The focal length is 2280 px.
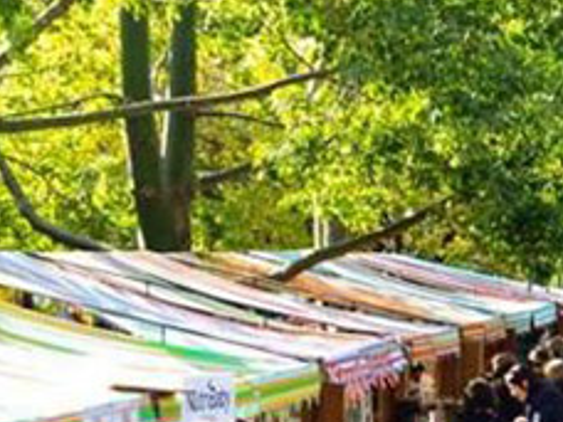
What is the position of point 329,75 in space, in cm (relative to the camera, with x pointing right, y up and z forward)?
(41, 115, 1934)

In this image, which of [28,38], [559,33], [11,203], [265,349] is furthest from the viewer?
[11,203]

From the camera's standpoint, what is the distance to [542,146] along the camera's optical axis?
19.1 metres

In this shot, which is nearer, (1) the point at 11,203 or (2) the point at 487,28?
(2) the point at 487,28

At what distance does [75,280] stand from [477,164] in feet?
14.4

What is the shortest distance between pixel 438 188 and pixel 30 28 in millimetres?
4399

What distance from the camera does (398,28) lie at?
58.3 feet

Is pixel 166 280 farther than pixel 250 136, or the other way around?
pixel 250 136

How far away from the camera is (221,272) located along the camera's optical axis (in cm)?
1990

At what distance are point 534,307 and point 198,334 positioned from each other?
12.5m

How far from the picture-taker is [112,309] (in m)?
14.8

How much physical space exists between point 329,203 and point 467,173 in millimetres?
2483

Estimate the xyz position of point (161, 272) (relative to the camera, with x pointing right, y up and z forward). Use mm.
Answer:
(-962, -498, 18372)

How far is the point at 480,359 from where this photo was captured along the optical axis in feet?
87.4

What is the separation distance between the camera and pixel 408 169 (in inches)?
759

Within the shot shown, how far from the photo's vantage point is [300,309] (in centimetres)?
1807

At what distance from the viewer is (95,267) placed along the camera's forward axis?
56.2 ft

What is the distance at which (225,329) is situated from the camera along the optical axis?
48.6 feet

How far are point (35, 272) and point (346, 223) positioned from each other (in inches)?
300

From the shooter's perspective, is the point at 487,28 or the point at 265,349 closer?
the point at 265,349

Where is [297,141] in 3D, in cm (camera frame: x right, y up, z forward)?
(14, 61, 2011)

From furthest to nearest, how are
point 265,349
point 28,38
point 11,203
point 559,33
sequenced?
point 11,203, point 559,33, point 28,38, point 265,349

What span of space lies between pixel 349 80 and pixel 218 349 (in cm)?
593
